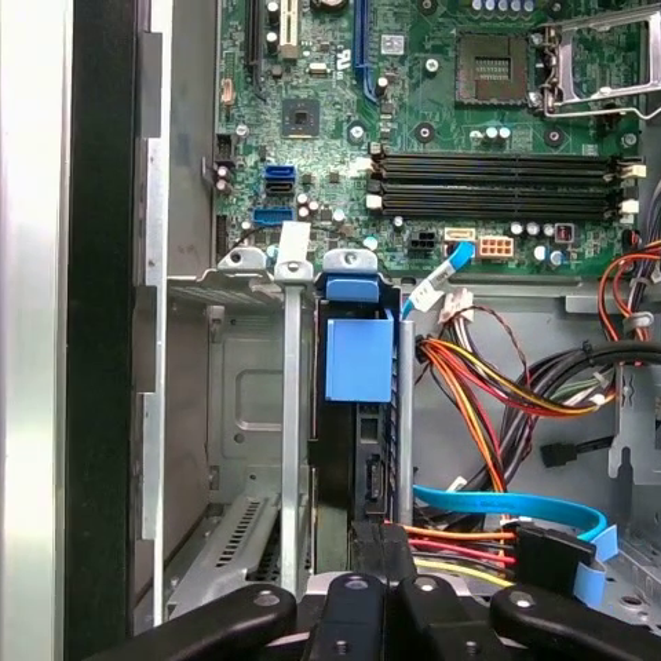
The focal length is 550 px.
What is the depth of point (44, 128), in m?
0.328
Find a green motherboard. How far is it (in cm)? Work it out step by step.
Pixel: (355, 134)
Edges: (218, 139), (638, 139)
Size in the image = 638 - 218 = 420 px
Real size: about 23.9 cm
Depth = focal length * real size / size in the image = 550 * 23.9 / 420 = 31.3 cm
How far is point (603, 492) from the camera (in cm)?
32.6
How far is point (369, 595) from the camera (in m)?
0.107
